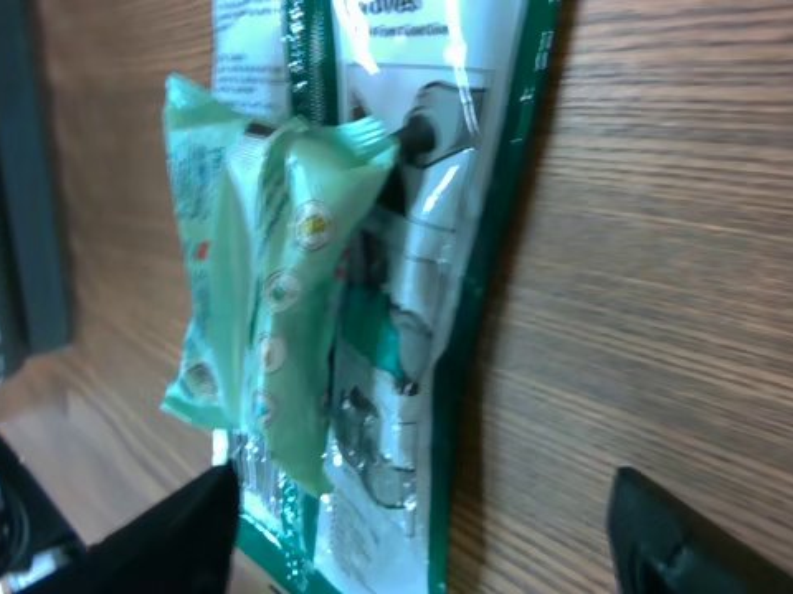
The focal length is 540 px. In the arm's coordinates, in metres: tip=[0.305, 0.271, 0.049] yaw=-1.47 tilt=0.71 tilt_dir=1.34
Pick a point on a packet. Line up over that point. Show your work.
Packet: at (273, 192)
Spot straight below the gripper: (569, 391)
Error right in the image ≈ -0.065 m
Error up in the image ≈ 0.051 m
Image right, in the arm's axes = (cos(yaw), sin(yaw)) = (cos(-1.47), sin(-1.47)) = (0.101, -0.995)
Image up, in the arm's axes = (-sin(yaw), cos(yaw)) = (0.995, 0.101)
Move = error right · image right + error up · image up = -0.065 · (0.101, -0.995) + 0.051 · (0.995, 0.101) = (0.044, 0.070) m
Goal = tip + move = (0.305, 0.271) + (0.044, 0.070) = (0.349, 0.341) m
Distance to move = √(0.044² + 0.070²) = 0.083 m
Lined up before the move (within 0.02 m)? 0.083 ≥ 0.02, so no
